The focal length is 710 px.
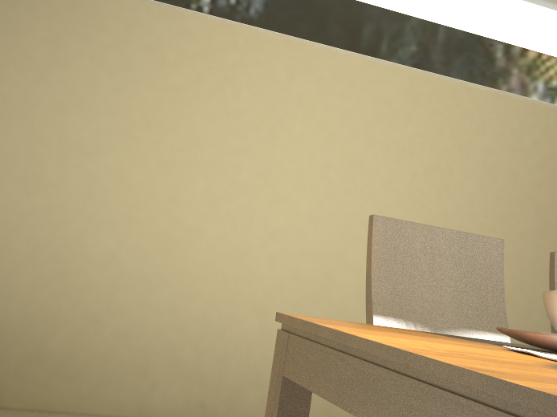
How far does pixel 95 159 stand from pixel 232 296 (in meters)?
1.04

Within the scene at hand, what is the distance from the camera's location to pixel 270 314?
3.99 m

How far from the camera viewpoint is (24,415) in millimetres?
3461

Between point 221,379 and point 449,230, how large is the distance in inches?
99.8

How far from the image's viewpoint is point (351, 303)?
13.6ft

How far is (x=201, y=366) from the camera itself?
3853mm

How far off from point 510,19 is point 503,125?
743mm

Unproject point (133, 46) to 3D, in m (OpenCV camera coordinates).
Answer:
(-0.77, -0.87, 3.82)

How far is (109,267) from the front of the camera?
147 inches

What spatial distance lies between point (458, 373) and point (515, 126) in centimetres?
413

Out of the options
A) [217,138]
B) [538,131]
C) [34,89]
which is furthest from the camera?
[538,131]

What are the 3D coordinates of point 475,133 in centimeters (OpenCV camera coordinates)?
(123, -47, 445)

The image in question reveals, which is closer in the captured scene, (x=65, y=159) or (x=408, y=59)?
(x=65, y=159)

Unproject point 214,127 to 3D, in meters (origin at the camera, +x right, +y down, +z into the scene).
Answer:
(-0.35, -0.44, 3.94)

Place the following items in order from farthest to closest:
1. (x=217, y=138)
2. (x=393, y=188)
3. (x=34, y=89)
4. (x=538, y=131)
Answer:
(x=538, y=131) → (x=393, y=188) → (x=217, y=138) → (x=34, y=89)

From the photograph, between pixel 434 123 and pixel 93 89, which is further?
pixel 434 123

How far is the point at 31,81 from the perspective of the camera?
12.0 feet

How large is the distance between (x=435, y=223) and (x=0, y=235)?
97.4 inches

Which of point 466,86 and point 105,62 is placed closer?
point 105,62

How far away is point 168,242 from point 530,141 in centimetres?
242

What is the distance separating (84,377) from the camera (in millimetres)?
3662

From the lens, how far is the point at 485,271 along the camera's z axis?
1.63 metres

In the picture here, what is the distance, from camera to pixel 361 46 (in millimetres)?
4366
